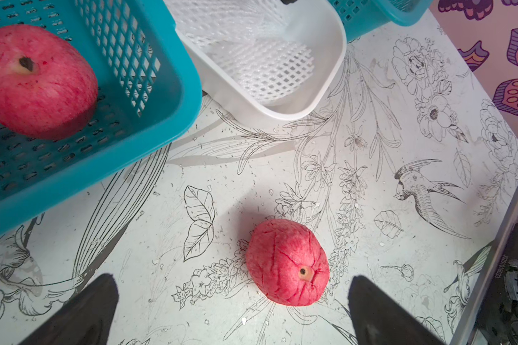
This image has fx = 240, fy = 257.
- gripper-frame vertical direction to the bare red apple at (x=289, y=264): down
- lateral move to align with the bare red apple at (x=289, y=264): 4.4 centimeters right
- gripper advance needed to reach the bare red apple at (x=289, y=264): 7.2 centimeters
